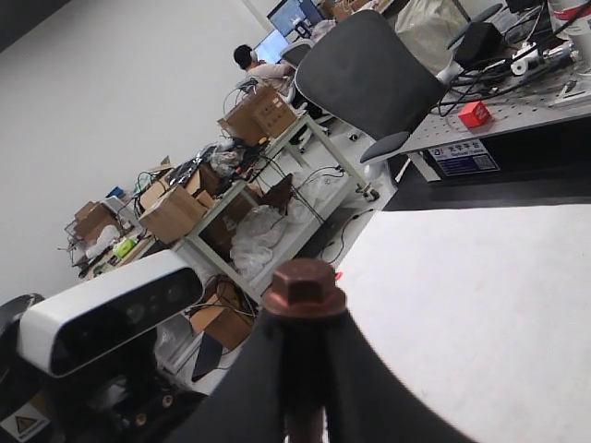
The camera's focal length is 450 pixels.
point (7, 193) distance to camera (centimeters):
402.3
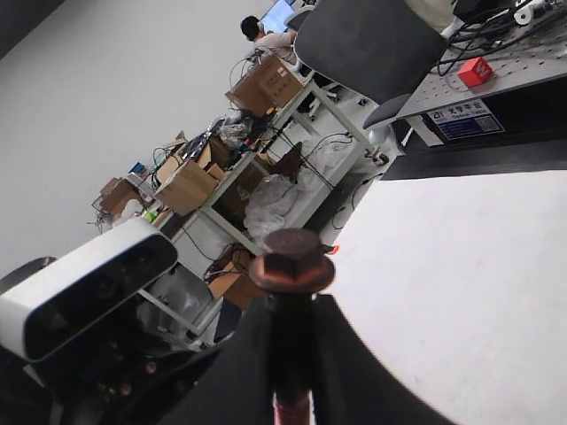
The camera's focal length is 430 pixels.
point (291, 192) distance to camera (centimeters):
318.9
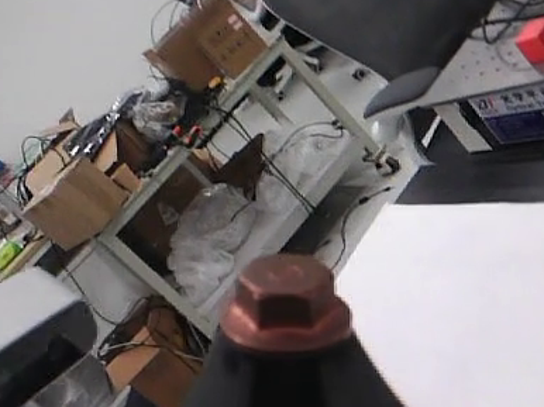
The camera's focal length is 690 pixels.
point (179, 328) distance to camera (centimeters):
292.3
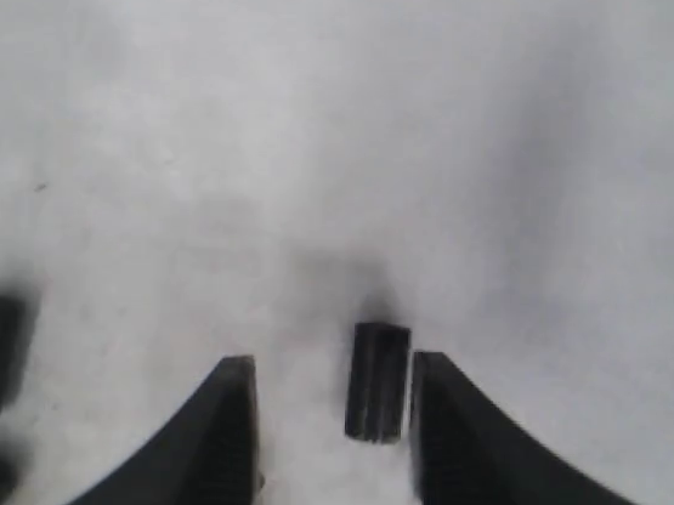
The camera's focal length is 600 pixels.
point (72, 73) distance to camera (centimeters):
19.2
